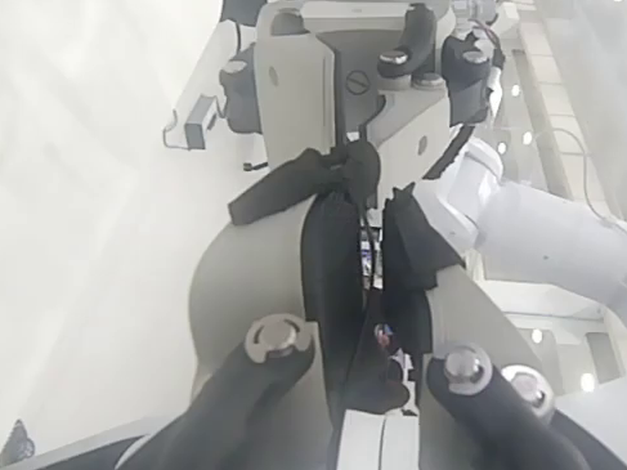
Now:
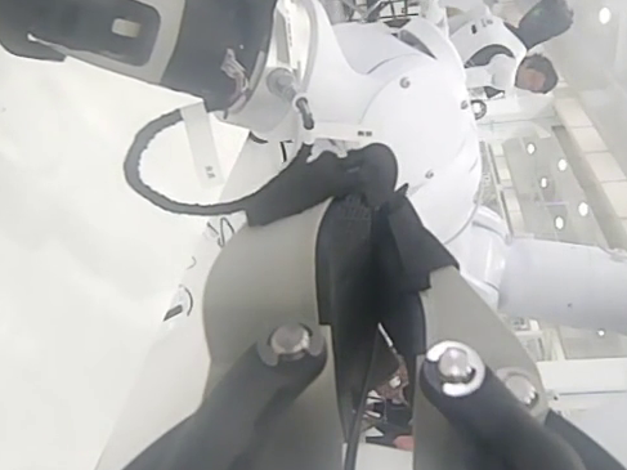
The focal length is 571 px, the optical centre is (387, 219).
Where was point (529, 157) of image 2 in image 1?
hidden
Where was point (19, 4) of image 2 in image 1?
moved
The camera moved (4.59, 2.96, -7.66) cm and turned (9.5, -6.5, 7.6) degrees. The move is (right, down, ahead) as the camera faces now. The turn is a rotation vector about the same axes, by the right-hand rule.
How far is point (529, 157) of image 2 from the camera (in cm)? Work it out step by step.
In image 1: hidden, so can't triangulate
Estimated depth ≈ 600.6 cm
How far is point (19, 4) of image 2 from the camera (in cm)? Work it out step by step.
In image 1: it moved, so can't triangulate
Estimated depth ≈ 21.5 cm
